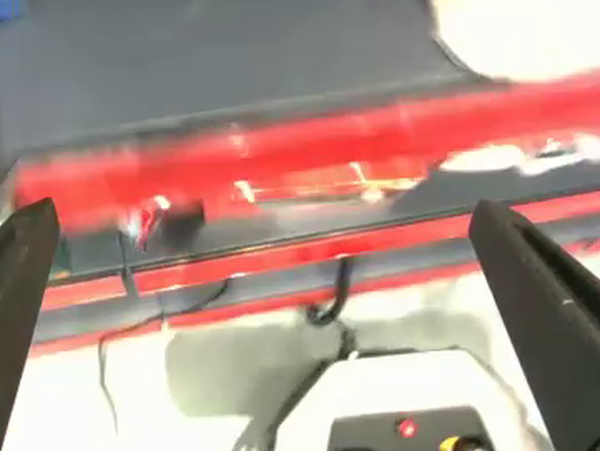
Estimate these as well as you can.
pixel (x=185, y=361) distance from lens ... 112.0 cm
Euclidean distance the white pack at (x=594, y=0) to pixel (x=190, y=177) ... 20.2 cm
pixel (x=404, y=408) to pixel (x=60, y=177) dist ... 84.8 cm
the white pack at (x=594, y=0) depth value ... 25.9 cm
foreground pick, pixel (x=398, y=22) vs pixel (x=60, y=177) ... pixel (x=60, y=177)
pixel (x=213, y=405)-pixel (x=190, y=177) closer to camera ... pixel (x=190, y=177)
